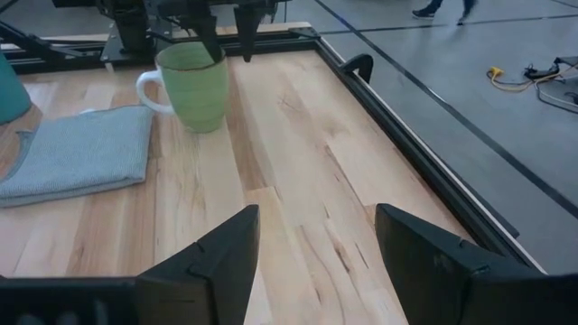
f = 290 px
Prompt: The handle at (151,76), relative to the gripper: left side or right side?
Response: Left

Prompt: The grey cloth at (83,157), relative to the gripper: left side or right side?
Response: Left

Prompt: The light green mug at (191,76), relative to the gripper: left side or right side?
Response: Left

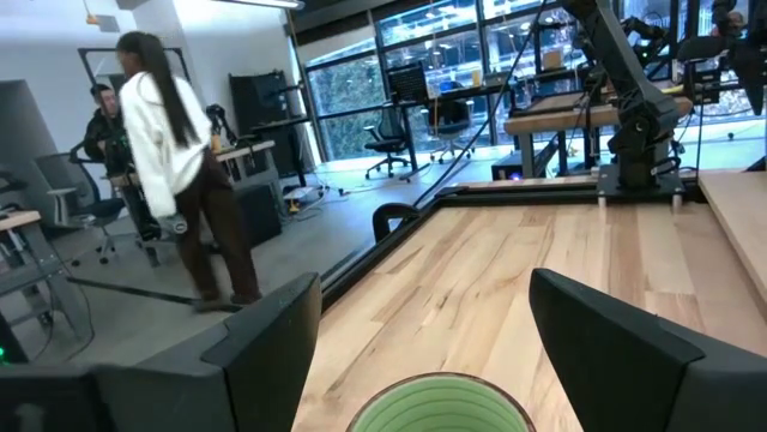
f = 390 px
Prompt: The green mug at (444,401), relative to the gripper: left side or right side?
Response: Right

